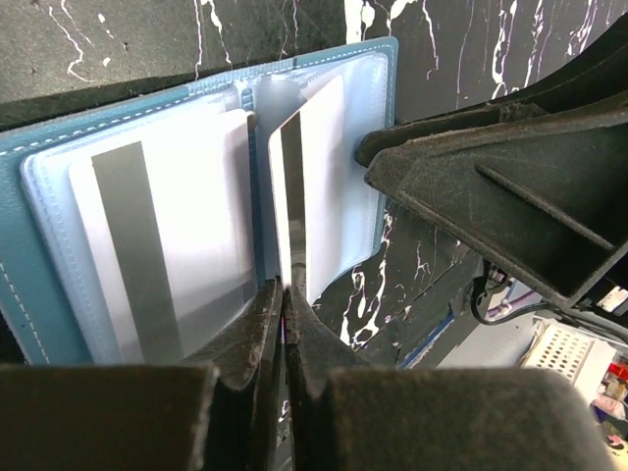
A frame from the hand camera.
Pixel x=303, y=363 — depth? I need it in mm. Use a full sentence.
The camera is separated from pixel x=303, y=363 by 79 mm.
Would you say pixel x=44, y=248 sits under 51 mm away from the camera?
No.
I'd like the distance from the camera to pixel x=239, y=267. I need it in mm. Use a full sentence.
Pixel x=239, y=267 is at a depth of 144 mm.
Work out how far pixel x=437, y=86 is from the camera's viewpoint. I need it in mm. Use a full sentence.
The camera sees pixel x=437, y=86 at a depth of 216 mm.
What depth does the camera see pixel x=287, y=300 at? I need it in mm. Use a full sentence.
The camera sees pixel x=287, y=300 at a depth of 137 mm.
